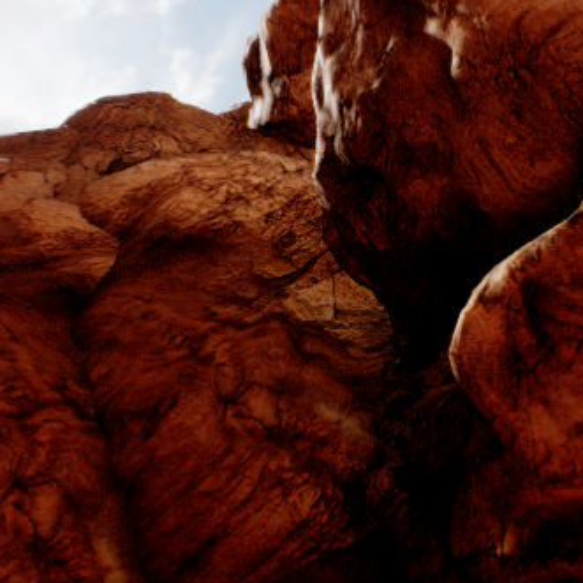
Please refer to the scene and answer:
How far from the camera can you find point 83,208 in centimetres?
1943

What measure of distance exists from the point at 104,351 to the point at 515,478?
10.8 metres

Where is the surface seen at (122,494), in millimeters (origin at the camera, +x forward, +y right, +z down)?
(14648, -3911, 4685)

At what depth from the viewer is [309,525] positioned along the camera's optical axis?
13747mm

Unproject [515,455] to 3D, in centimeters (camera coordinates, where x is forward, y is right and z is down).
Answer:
(811, 323, 231)

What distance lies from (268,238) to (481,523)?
38.8 ft

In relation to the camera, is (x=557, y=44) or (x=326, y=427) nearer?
(x=557, y=44)

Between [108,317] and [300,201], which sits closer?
[108,317]

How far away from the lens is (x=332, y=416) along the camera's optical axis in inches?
590

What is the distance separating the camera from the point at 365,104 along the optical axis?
33.7ft

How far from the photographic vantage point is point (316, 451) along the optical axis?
14477 millimetres

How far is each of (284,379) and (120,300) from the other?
5043 mm

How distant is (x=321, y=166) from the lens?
12.6 metres

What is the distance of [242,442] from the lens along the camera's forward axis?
46.9 feet

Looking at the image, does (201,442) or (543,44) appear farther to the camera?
(201,442)

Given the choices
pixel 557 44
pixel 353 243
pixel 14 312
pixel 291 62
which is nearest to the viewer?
pixel 557 44

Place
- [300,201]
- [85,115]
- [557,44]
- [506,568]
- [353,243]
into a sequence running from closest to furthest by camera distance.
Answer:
[557,44] < [506,568] < [353,243] < [300,201] < [85,115]

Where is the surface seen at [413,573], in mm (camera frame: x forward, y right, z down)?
(11500, 2423, 5378)

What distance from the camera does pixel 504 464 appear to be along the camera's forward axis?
834cm

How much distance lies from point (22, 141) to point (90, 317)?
15.1m

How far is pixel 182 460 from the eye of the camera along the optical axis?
14.4m

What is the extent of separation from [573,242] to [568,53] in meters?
2.60

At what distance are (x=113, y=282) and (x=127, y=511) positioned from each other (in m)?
6.01
